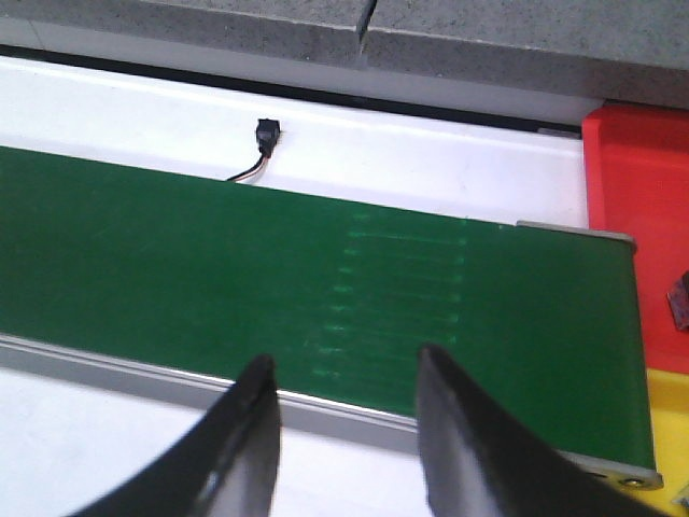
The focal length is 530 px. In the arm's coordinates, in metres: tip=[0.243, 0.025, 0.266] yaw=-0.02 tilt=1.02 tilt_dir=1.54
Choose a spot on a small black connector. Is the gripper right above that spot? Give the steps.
Small black connector: pixel (269, 128)
Going straight down, the gripper lands: below the image
Gap right in the image ≈ -0.071 m
Gap up in the image ≈ 0.353 m
Image right, in the arm's axes = (cos(yaw), sin(yaw)) = (cos(-0.02), sin(-0.02)) = (1.000, -0.020)
Image up, in the arm's axes = (-sin(yaw), cos(yaw)) = (0.020, 1.000)
Move = gap right × image right + gap up × image up = -0.071 × (1.000, -0.020) + 0.353 × (0.020, 1.000) = (-0.064, 0.354) m
Goal = tip + move = (0.243, 0.025) + (-0.064, 0.354) = (0.179, 0.379) m
Distance to move = √((-0.064)² + 0.354²) = 0.360 m
Lined up (within 0.02 m)? 0.360 ≥ 0.02, so no
